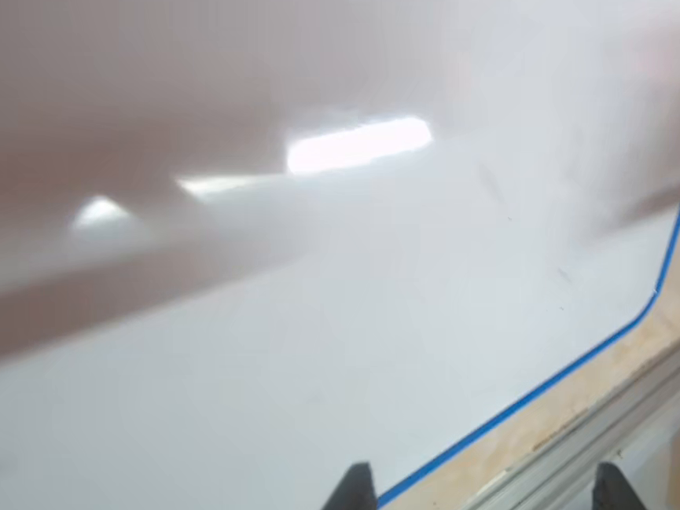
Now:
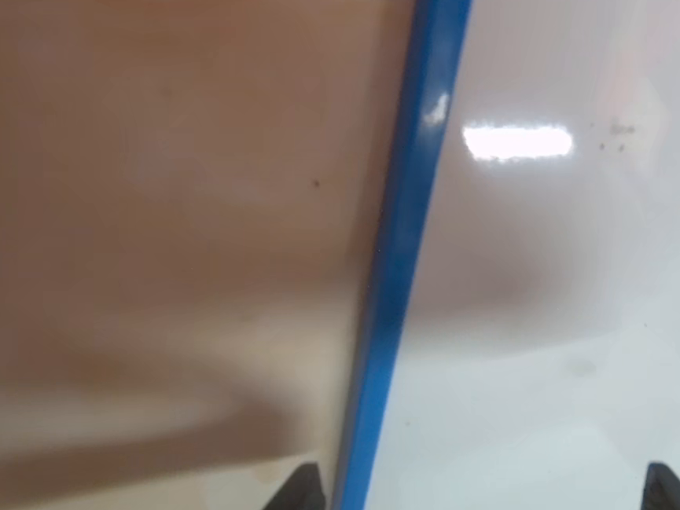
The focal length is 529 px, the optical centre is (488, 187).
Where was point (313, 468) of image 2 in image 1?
on the gripper
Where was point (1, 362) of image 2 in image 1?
out of view
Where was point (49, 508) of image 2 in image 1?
out of view
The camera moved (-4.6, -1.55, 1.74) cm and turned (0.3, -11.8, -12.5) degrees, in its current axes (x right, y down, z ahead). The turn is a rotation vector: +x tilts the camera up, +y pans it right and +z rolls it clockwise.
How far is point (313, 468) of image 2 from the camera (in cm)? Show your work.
Match in image 1: it moves with the camera, so can't triangulate
Depth ≈ 9.2 cm
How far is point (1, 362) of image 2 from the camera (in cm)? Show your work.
Match in image 1: out of view, so can't triangulate
Depth ≈ 6.8 cm
